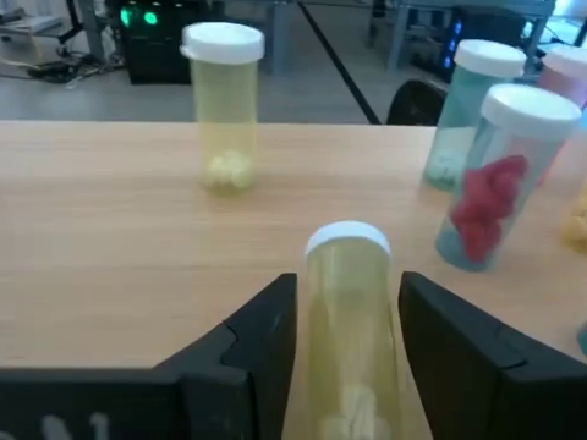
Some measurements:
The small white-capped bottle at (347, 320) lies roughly 0.015m from the fingertips.
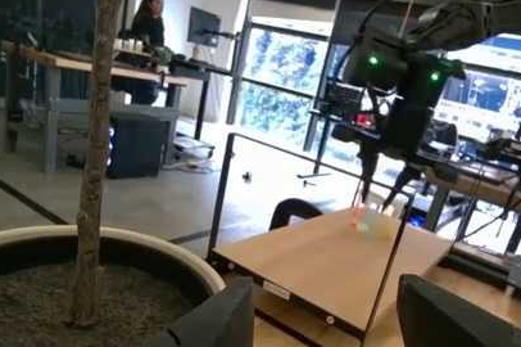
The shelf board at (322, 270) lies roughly 0.388m from the fingertips.
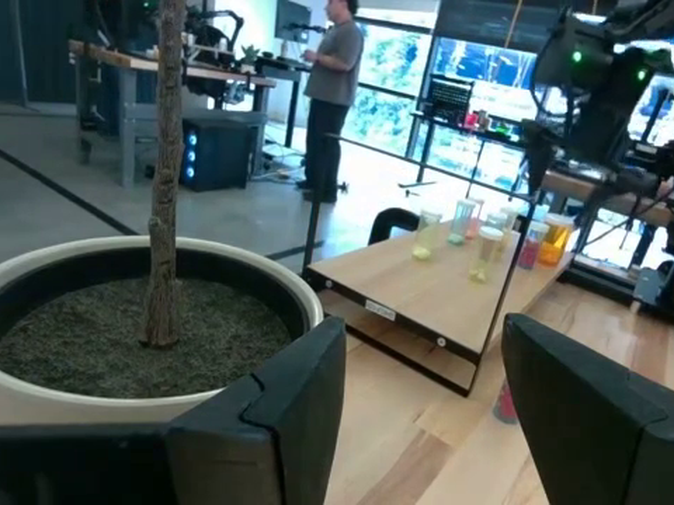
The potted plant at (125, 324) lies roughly 0.144m from the fingertips.
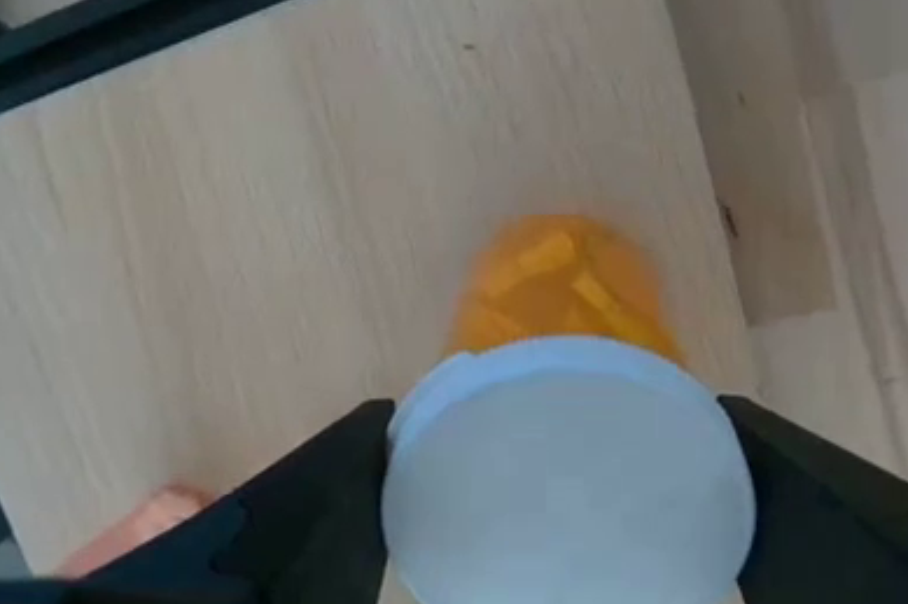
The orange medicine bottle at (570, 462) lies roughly 0.025m from the fingertips.
